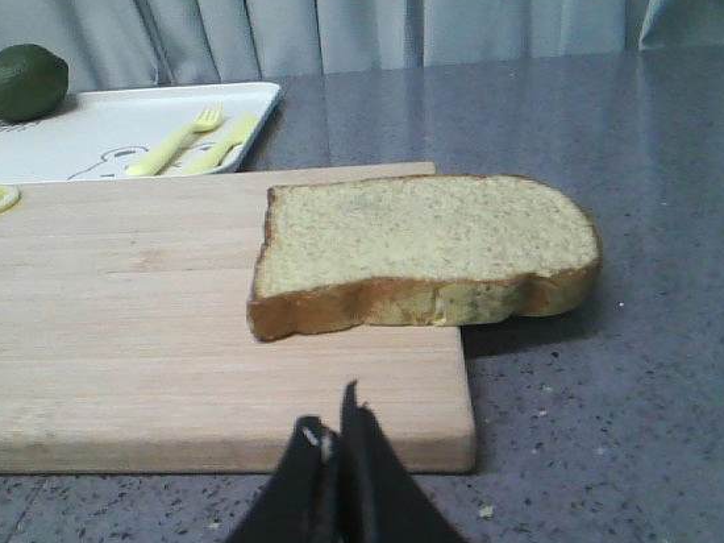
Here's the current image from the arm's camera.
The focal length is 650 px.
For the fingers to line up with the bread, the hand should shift 3 centimetres to the right.
